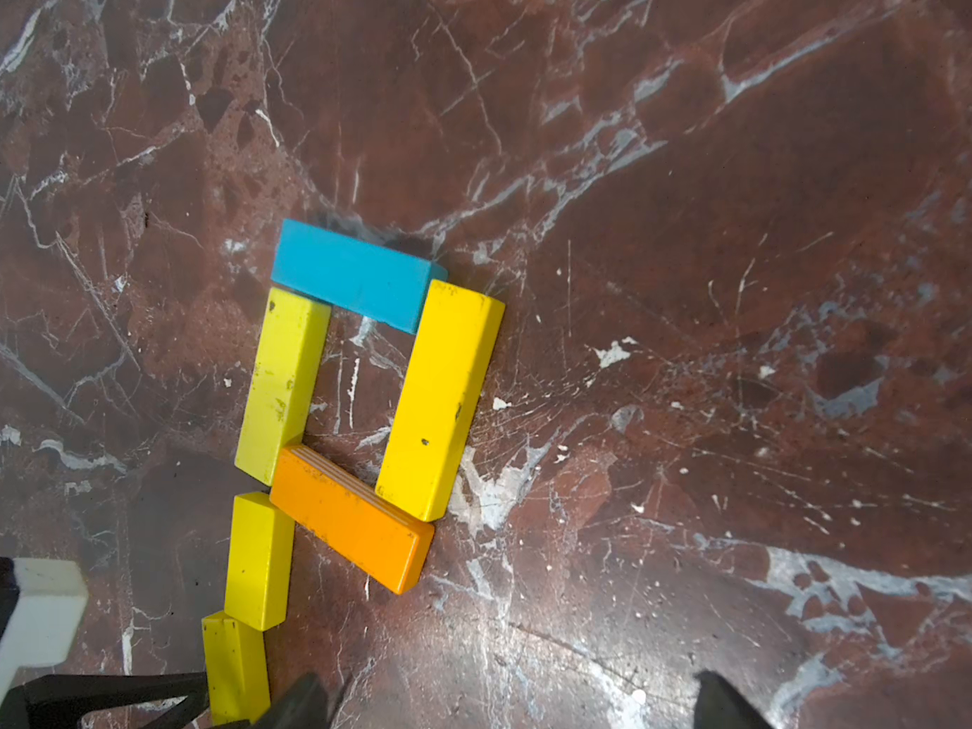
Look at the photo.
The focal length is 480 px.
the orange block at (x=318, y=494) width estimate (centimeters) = 3.2
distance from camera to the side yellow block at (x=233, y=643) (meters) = 0.250
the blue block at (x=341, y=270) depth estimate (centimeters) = 21.7
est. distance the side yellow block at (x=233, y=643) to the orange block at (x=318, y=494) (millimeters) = 97
